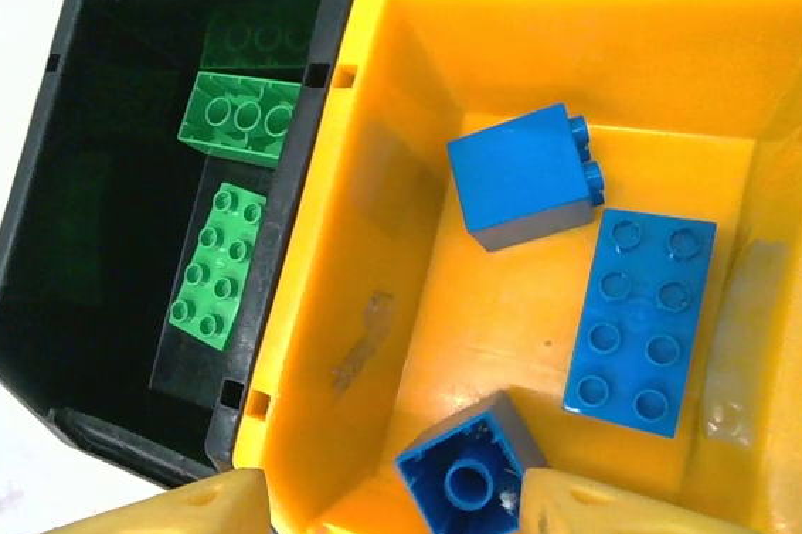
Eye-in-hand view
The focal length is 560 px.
If the green brick @ (207, 305) were shoved to the right across the picture, would it head toward the middle or the edge?
the middle

Hit the yellow bin @ (700, 67) from its right side, as seen in the image: would it move toward the picture's middle?
yes

Would a small move of the gripper to the camera's right take it farther from the green brick @ (207, 305)?
yes

